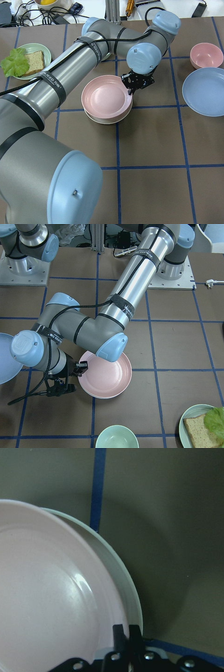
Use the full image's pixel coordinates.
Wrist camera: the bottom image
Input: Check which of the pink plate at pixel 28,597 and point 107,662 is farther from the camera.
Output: the pink plate at pixel 28,597
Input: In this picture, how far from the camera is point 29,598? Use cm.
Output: 19.0 centimetres from the camera.
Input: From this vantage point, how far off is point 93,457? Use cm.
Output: Point 93,457 sits about 18.7 centimetres away.
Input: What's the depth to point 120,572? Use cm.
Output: The depth is 17.9 centimetres.
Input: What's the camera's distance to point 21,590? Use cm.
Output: Maybe 19.1 centimetres.
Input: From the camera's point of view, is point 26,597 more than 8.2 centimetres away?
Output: yes
